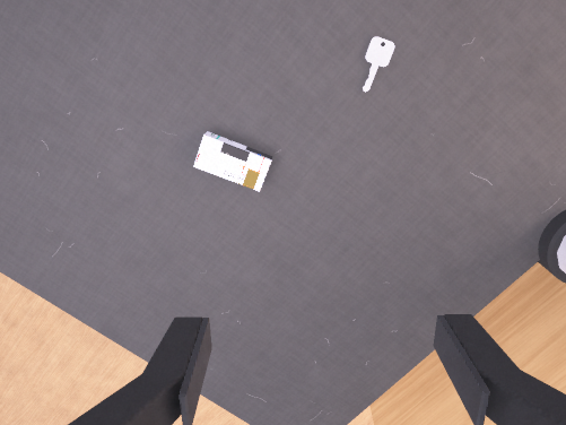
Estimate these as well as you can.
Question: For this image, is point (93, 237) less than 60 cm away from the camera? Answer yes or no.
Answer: yes

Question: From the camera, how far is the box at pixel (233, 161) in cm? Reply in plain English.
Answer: Estimated at 39.4 cm.

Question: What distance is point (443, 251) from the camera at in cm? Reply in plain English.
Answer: Close to 44.4 cm.

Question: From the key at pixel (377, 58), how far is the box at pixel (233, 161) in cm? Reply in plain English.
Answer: About 16.7 cm apart.

